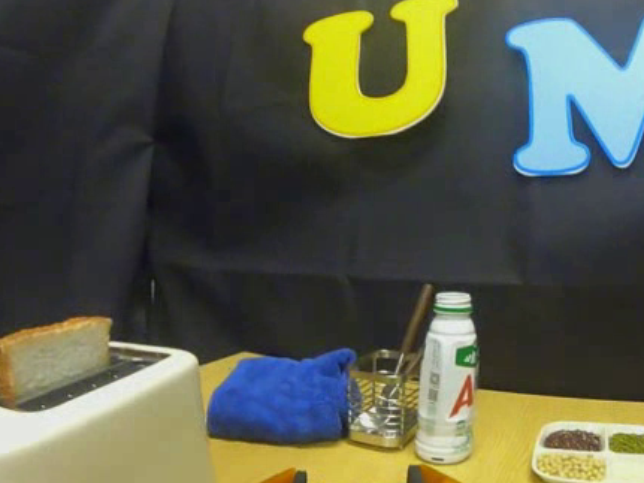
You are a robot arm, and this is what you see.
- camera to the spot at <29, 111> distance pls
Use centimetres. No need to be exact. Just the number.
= 86
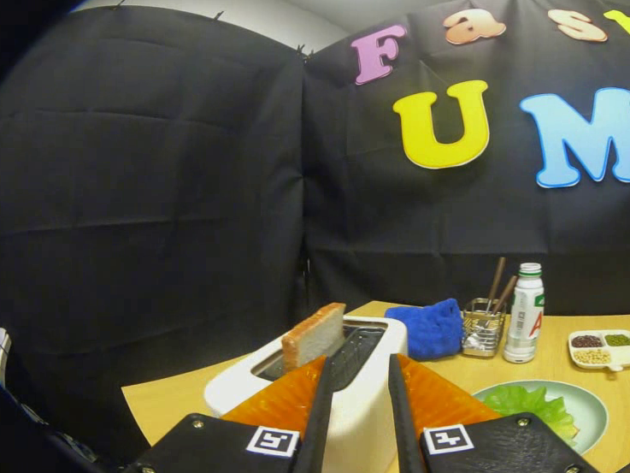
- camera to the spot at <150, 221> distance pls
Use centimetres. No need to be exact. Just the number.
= 72
